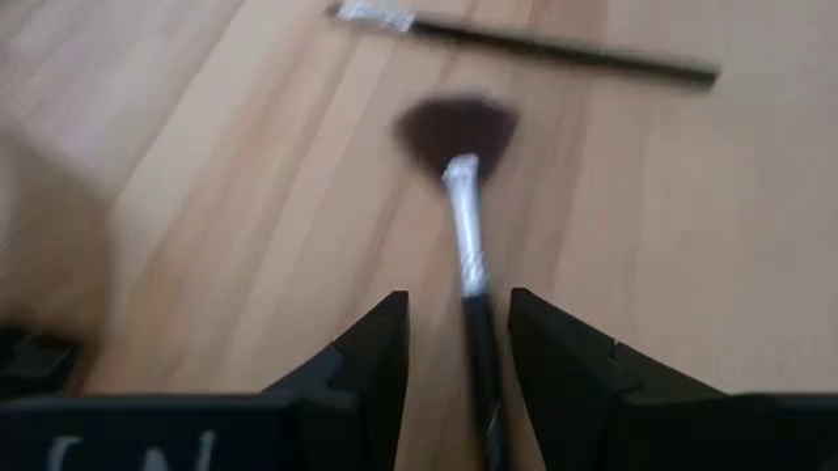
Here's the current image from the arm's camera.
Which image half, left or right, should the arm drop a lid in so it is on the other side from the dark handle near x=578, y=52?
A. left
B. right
A. left
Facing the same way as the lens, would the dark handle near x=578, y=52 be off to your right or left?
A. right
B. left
A. right
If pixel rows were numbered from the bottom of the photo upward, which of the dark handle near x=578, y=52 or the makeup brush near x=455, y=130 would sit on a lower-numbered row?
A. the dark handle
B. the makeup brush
B. the makeup brush
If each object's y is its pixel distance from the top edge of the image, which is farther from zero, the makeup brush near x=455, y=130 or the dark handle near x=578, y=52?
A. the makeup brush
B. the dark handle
A. the makeup brush
